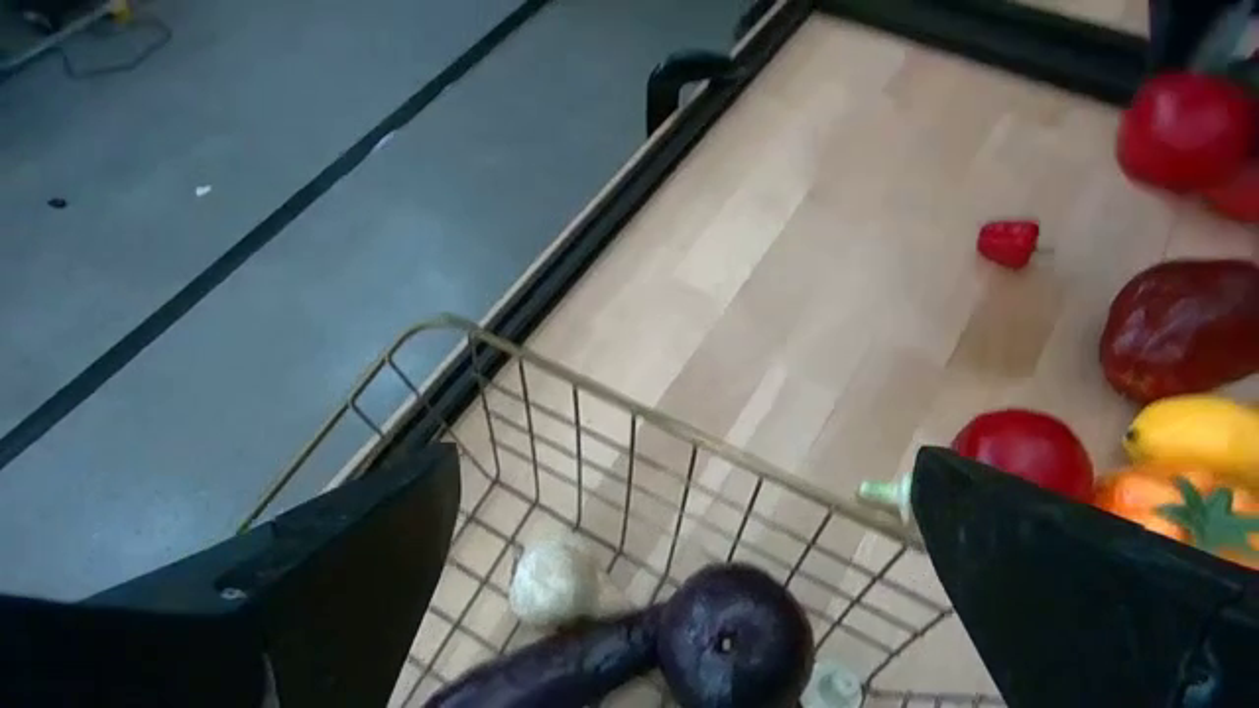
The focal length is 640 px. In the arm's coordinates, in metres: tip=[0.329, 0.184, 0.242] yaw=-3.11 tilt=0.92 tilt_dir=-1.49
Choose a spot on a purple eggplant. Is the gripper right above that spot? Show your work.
Purple eggplant: pixel (669, 640)
Going straight down, the gripper lands at: (690, 643)
Offset right in the image ≈ -0.009 m
Offset up in the image ≈ 0.002 m
Image right, in the arm's axes = (cos(yaw), sin(yaw)) = (cos(-3.11), sin(-3.11)) = (-1.000, -0.032)
Image up, in the arm's axes = (-sin(yaw), cos(yaw)) = (0.032, -1.000)
Move = offset right × image right + offset up × image up = -0.009 × (-1.000, -0.032) + 0.002 × (0.032, -1.000) = (0.009, -0.002) m
New position = tip + move = (0.329, 0.184) + (0.009, -0.002) = (0.338, 0.182) m
Length of the move = √(0.009² + (-0.002)²) = 0.009 m
Lined up (within 0.02 m)? 0.009 < 0.02, so yes
